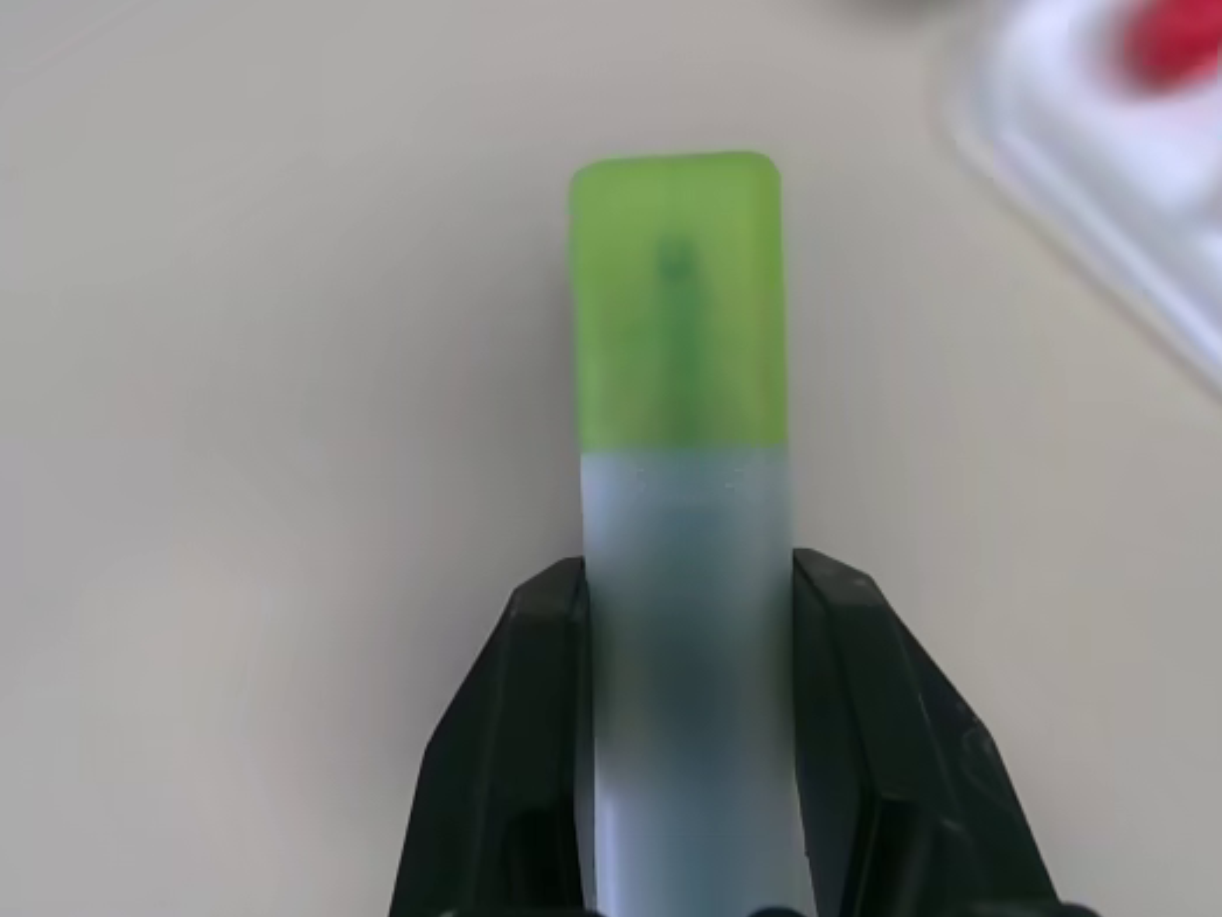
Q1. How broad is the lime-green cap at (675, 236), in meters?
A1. 0.025 meters or so.

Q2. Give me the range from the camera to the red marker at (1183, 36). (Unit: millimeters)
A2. It's 137 millimeters away.

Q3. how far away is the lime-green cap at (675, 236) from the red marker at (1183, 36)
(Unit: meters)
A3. That's roughly 0.092 meters.

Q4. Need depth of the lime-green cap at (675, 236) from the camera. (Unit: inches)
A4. Close to 4.3 inches.

